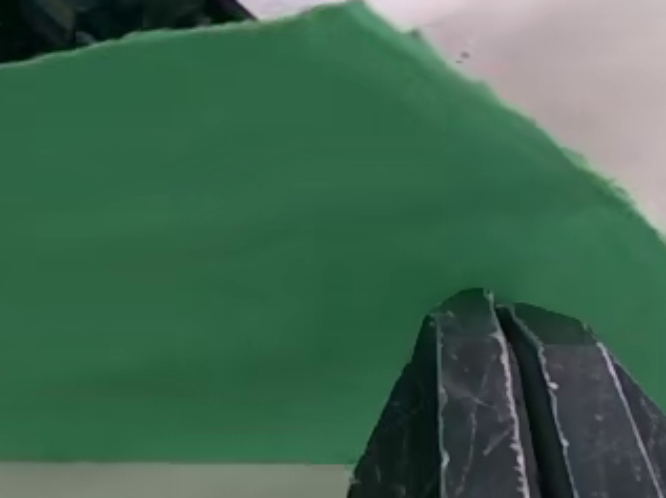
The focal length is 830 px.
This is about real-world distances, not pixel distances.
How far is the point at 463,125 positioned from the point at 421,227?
1.6 cm

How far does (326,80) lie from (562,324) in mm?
34

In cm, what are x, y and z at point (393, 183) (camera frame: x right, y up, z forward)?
(0.7, 0.7, 8.7)

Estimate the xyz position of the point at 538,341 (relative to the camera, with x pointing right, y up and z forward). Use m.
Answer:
(0.019, -0.009, 0.076)

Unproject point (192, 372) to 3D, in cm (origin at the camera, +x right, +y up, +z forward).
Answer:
(-1.9, -1.7, 11.5)

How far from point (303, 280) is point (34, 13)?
5.9cm

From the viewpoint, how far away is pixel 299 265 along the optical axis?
0.101 m

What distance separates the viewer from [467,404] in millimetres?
68

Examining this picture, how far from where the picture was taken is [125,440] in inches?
4.98

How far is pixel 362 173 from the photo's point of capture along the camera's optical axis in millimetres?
87

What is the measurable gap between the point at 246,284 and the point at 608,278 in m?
0.044

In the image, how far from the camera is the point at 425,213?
8.9 centimetres

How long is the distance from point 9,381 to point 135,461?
0.073 ft

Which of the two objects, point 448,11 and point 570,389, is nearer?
point 570,389

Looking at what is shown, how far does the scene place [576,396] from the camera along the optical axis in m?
0.068

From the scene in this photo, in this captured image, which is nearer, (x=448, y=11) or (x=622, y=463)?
(x=622, y=463)

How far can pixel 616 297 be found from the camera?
92 mm

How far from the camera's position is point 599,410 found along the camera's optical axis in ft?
0.218

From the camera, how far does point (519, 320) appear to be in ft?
0.272
